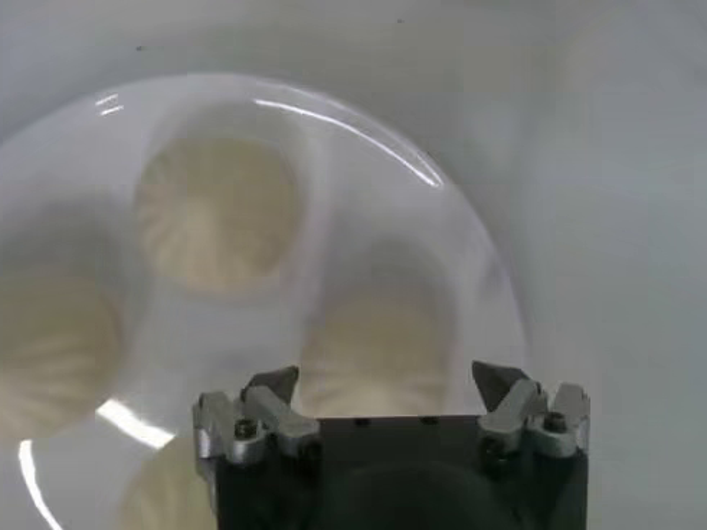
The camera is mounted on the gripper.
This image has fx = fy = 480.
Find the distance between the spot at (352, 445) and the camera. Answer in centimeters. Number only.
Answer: 15.2
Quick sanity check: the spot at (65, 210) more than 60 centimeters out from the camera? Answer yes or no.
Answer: No
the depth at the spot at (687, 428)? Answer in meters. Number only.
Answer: 0.284
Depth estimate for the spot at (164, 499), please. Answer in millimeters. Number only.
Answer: 235
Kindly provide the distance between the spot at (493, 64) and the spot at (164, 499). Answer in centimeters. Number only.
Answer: 30.9
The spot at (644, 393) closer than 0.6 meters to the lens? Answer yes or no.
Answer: Yes
